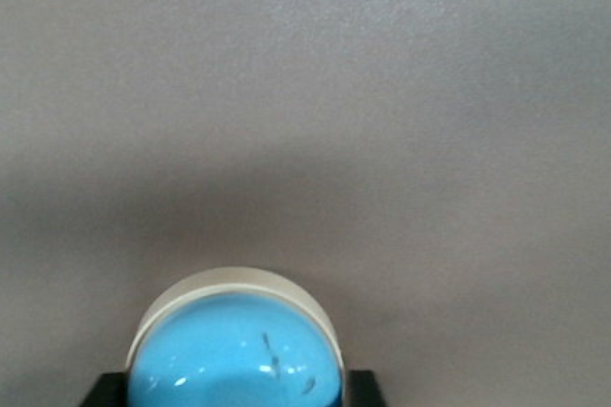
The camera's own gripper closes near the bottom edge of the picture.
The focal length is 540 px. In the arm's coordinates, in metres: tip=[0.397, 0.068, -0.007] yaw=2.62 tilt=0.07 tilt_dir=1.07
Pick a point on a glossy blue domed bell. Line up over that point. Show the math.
Glossy blue domed bell: pixel (236, 396)
Going straight down, the gripper lands at: (236, 393)
Offset right in the image ≈ 0.002 m
Offset up in the image ≈ 0.021 m
Image right, in the arm's axes = (cos(yaw), sin(yaw)) = (cos(2.62), sin(2.62)) = (-0.867, 0.498)
Image up, in the arm's axes = (-sin(yaw), cos(yaw)) = (-0.498, -0.867)
Move = offset right × image right + offset up × image up = 0.002 × (-0.867, 0.498) + 0.021 × (-0.498, -0.867) = (-0.012, -0.017) m
Goal = tip + move = (0.397, 0.068) + (-0.012, -0.017) = (0.385, 0.051) m
Length of the move = √((-0.012)² + (-0.017)²) = 0.021 m
Lined up already (within 0.02 m)? 0.021 ≥ 0.02, so no
